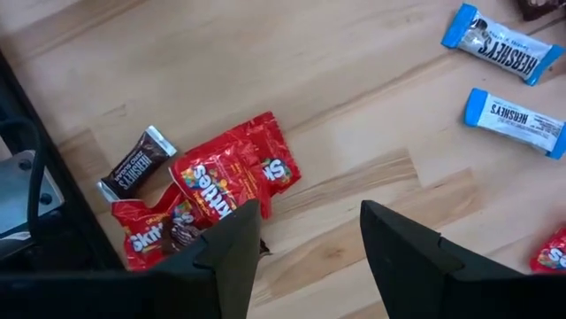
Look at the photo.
The dark brown bar at [138, 161] is how far from point [293, 297], in inches? -> roughly 7.4 inches
Distance of the dark brown bar at [138, 161] from the lens, in inches? -> roughly 9.4 inches
From this vantage point, how far off is point [516, 30], in inches? -> roughly 9.7 inches
Depth reading at point [185, 159], in inches? -> roughly 9.3 inches
Where along the depth axis is point [520, 75], counting from the camera, in inches? -> roughly 9.7 inches
distance from camera to point [381, 73], in inches? -> roughly 9.7 inches
Could you estimate how far point [293, 297] is from the camera, in inches? -> roughly 10.8 inches
